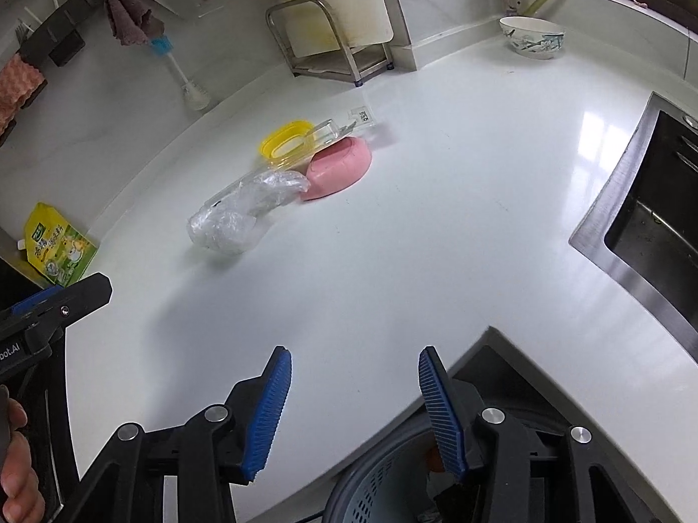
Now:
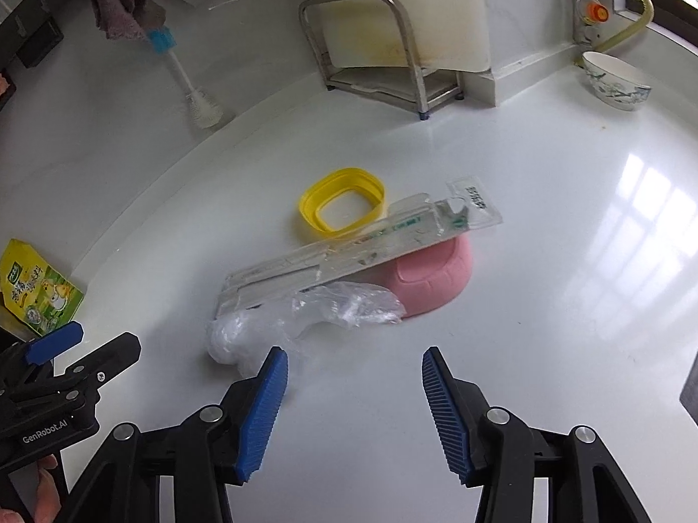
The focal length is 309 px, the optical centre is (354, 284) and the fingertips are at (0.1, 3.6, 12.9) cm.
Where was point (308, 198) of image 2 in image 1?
[266, 143]
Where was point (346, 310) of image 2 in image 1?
[266, 178]
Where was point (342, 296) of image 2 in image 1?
[267, 176]
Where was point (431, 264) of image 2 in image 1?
[333, 159]
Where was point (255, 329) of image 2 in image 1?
[216, 215]
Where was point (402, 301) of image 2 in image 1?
[312, 182]
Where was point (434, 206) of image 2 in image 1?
[335, 125]
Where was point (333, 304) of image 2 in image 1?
[260, 178]
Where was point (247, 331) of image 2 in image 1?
[211, 217]
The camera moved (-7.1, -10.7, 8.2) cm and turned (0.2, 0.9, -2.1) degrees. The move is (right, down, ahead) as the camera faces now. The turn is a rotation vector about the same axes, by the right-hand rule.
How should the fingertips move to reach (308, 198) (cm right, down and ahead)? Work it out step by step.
Match in image 1: (266, 143)
Lens distortion: too large to triangulate
Estimated depth ≈ 27.7 cm
Right of the camera ≈ -4.3 cm
Down from the camera ≈ -8.0 cm
From the fingertips = (right, down, depth) − fingertips = (-4.3, -8.0, 27.7) − (0.1, 3.6, 12.9) = (-4.4, -11.6, 14.8) cm
Would the fingertips close on that exact spot? no
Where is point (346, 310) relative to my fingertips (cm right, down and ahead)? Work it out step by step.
Match in image 1: (266, 178)
Lens distortion: too large to triangulate
Estimated depth ≈ 16.4 cm
Right of the camera = (x − centre x) × depth / focal length = (346 − 354) × 16.4 / 309 = -0.4 cm
Down from the camera = (y − centre y) × depth / focal length = (310 − 284) × 16.4 / 309 = 1.4 cm
From the fingertips = (right, down, depth) − fingertips = (-0.4, 1.4, 16.4) − (0.1, 3.6, 12.9) = (-0.5, -2.2, 3.5) cm
Would the fingertips close on that exact spot? no
